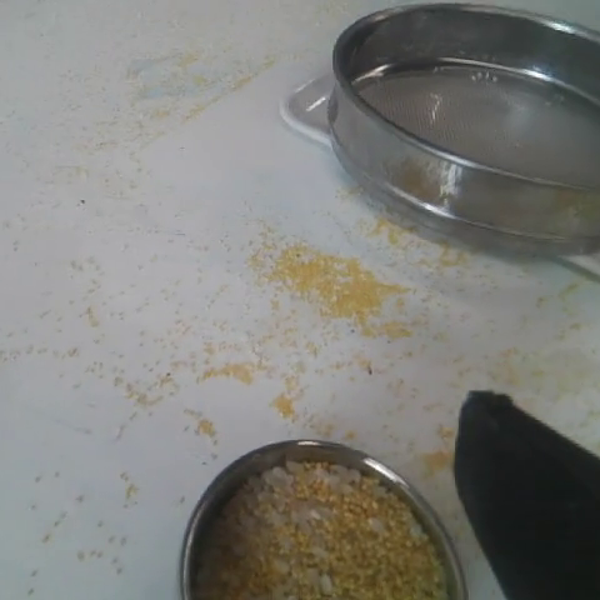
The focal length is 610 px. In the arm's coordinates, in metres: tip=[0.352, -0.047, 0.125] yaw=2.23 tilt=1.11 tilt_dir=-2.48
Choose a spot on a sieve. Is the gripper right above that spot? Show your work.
Sieve: at (471, 113)
Going straight down, the gripper lands at: (221, 536)
Gap right in the picture: about 0.166 m
Gap up in the picture: about 0.294 m
Picture right, in the arm's axes = (cos(yaw), sin(yaw)) = (cos(2.23), sin(2.23)) = (-0.612, 0.790)
Picture up, in the arm's axes = (-sin(yaw), cos(yaw)) = (-0.790, -0.612)
Move = gap right * picture right + gap up * picture up = 0.166 * (-0.612, 0.790) + 0.294 * (-0.790, -0.612) = (-0.334, -0.049) m
Goal = tip + move = (0.352, -0.047) + (-0.334, -0.049) = (0.018, -0.096) m
Length of the move = sqrt((-0.334)^2 + (-0.049)^2) = 0.338 m
Lined up (within 0.02 m)? 0.338 >= 0.02, so no
